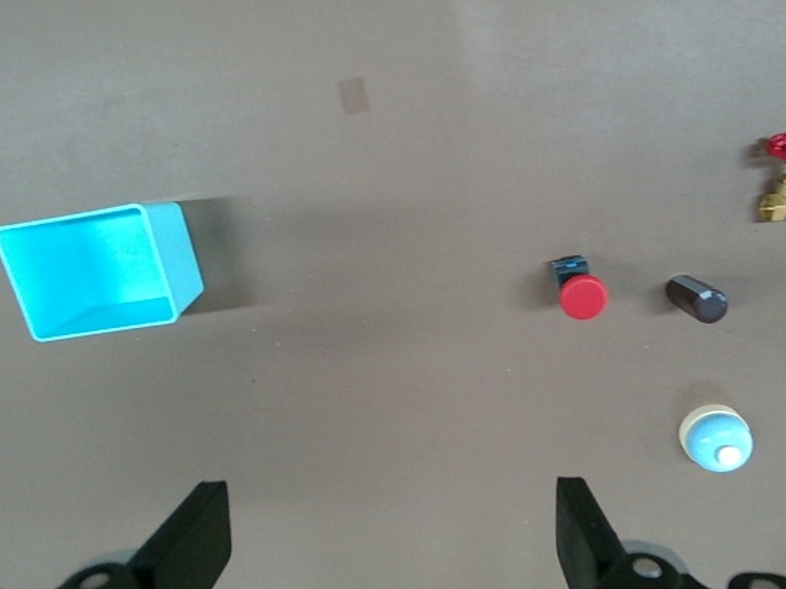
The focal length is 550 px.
Question: Would rotating the camera to the right push the light-blue bin seen at (114, 268) further from the centre of view?
Answer: yes

Question: The light-blue bin seen at (114, 268) would end up on which side, left or right, if the picture were turned through 360°?
Answer: left

